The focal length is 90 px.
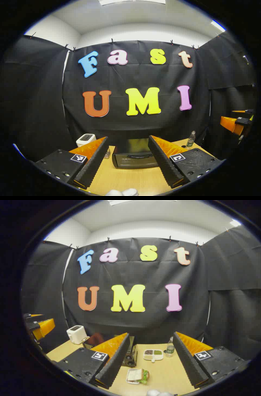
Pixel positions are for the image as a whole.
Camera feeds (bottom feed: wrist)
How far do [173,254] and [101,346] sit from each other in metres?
1.07

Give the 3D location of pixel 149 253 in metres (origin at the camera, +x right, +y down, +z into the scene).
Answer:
(0.182, -0.574, 0.853)

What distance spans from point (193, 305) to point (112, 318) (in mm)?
848

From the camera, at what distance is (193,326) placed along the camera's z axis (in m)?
0.68

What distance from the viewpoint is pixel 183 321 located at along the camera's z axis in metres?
0.71

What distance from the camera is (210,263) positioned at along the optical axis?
58.2 cm

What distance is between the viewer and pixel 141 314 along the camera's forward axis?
2.716ft

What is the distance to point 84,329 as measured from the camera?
79.5cm

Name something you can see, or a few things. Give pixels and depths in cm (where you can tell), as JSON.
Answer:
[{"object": "divided white dish", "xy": [153, 354], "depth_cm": 53.0}, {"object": "small white tray", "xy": [130, 380]}, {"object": "oven", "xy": [131, 354], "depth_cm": 39.3}, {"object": "white toaster", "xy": [76, 334]}, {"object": "small bottle", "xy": [170, 348], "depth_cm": 45.9}]

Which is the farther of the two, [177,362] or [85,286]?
[85,286]

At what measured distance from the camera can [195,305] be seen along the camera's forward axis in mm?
688

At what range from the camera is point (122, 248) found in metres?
0.92

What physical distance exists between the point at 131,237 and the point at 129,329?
4.132 feet

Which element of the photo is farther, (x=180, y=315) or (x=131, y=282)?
(x=131, y=282)

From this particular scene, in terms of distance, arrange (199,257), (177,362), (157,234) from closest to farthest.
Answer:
(177,362)
(199,257)
(157,234)

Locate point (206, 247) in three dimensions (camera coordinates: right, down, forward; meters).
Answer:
(0.864, -0.735, 0.563)

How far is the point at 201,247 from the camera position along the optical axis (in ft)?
2.25

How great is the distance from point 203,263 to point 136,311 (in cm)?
100.7
